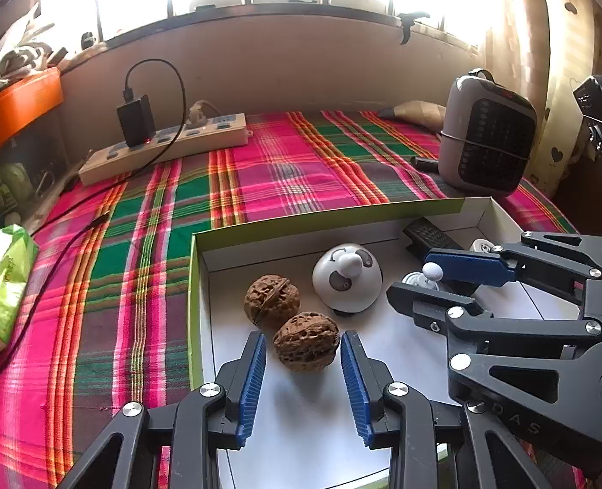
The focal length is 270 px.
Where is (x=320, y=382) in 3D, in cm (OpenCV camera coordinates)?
(1.0, 6.9, 12.0)

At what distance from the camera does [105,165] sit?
0.920 feet

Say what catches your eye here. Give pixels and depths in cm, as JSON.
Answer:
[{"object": "power strip", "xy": [198, 141], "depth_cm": 30.5}, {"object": "brown walnut", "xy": [307, 342], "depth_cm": 11.0}, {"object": "white panda-faced dome", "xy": [348, 280], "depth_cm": 14.5}, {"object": "grey heater", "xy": [490, 150], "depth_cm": 21.6}, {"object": "plaid cloth", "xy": [285, 172], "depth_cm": 26.4}]

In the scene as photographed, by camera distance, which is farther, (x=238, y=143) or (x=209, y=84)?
(x=209, y=84)

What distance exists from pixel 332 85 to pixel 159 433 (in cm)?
53.9

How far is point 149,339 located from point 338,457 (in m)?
0.126

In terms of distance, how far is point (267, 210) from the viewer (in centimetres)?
22.0

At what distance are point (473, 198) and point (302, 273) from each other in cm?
15.4

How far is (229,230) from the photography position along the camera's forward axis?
6.03 inches

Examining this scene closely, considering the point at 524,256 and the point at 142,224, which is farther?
the point at 142,224

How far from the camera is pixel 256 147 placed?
32.1 cm

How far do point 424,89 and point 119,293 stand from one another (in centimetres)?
64.3

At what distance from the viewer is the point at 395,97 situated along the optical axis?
48.0cm

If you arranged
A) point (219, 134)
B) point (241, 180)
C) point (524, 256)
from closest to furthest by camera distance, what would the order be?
point (524, 256) < point (241, 180) < point (219, 134)

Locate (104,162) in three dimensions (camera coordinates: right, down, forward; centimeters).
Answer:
(-26.7, -12.0, 28.0)

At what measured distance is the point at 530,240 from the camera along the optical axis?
11.2 cm

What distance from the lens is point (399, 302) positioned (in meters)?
0.134

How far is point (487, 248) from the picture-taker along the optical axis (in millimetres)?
166
